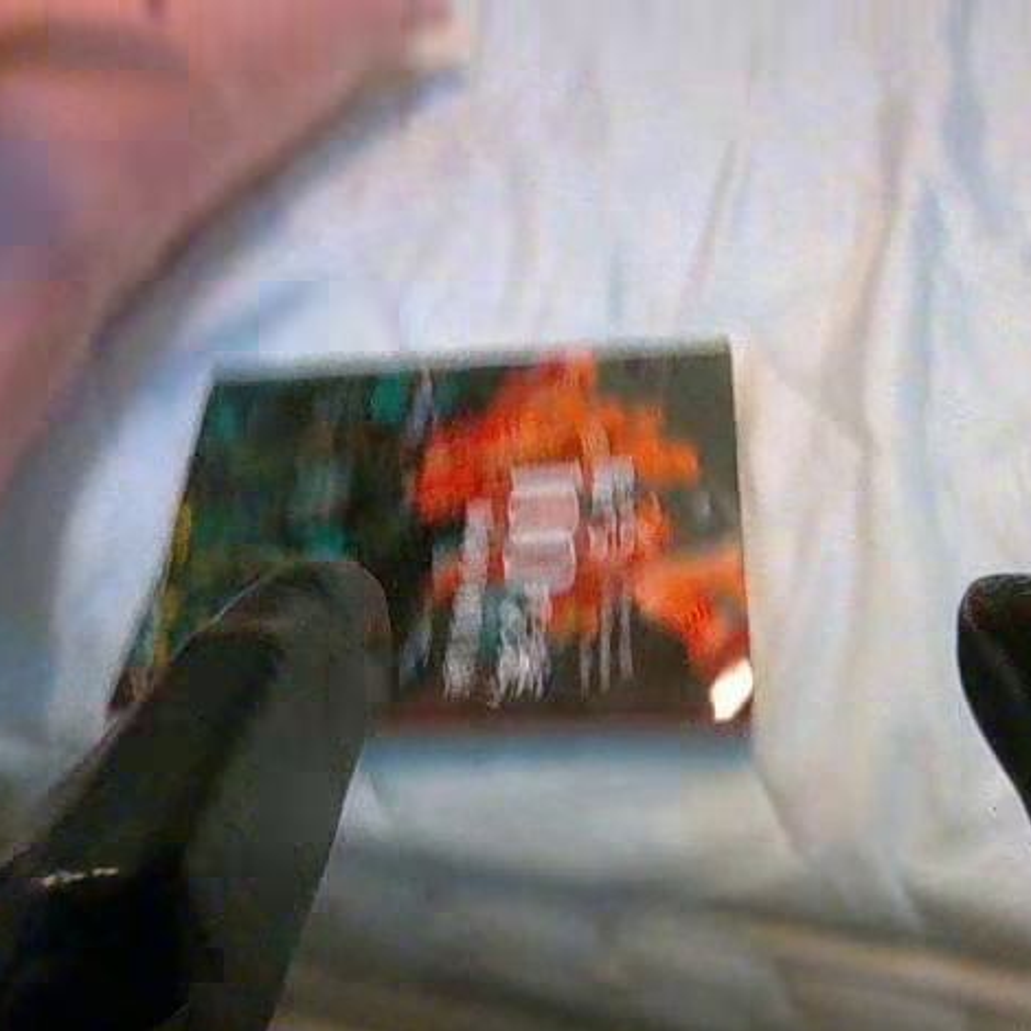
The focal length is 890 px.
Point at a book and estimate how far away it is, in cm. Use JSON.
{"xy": [538, 505], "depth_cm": 28.9}
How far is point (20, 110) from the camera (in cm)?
28.8
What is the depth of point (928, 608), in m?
0.272
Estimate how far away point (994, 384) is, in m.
0.308
